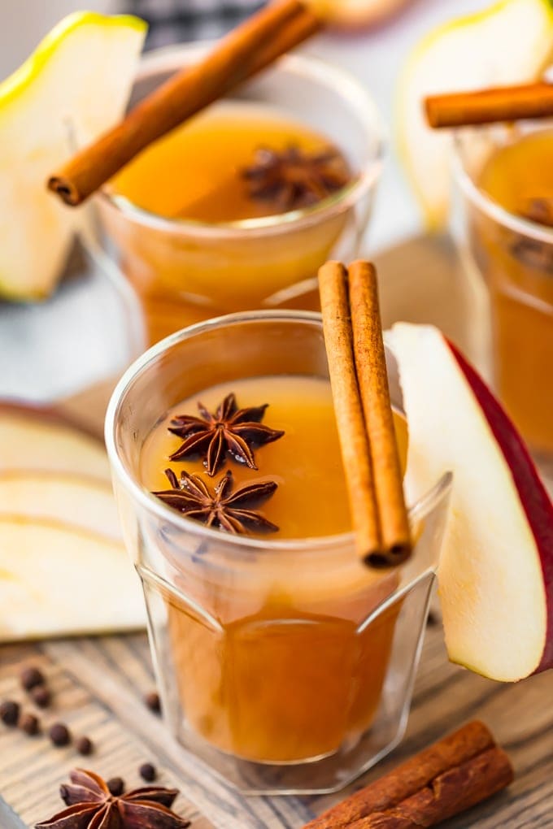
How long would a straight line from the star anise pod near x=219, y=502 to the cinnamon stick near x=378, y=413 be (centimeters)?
4.3 cm
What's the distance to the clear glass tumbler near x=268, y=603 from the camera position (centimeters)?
42.7 cm
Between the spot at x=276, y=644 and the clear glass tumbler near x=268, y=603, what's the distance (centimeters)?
1.9 cm
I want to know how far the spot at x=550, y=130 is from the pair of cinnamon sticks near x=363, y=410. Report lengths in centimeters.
21.4 cm
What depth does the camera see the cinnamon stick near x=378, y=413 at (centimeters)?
42.0 cm
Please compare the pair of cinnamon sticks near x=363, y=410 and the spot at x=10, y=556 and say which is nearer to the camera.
the pair of cinnamon sticks near x=363, y=410
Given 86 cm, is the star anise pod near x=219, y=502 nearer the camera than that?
yep
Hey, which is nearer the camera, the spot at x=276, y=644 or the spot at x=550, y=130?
the spot at x=276, y=644
